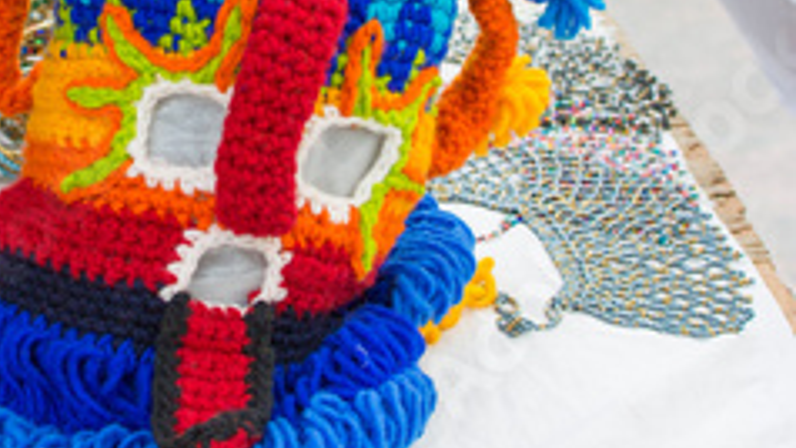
Question: Who's closer to the camera, the jewelry on table seen at (613,232) or the colorful knitted mask seen at (219,88)?
Answer: colorful knitted mask

